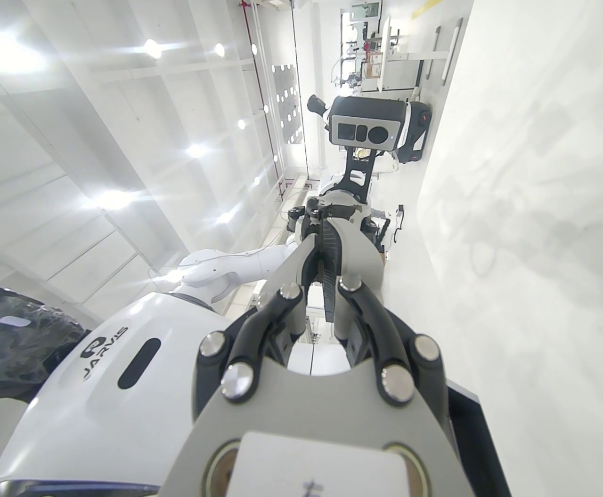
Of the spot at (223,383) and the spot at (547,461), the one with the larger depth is the spot at (547,461).
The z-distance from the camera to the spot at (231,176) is 502.4 centimetres.
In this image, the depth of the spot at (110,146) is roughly 303.2 centimetres.
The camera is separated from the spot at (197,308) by 42.4 centimetres.
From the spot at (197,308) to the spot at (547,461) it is 50.2 centimetres.
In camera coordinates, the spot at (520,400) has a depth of 19.4 centimetres.
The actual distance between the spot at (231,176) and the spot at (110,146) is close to 218.8 centimetres.
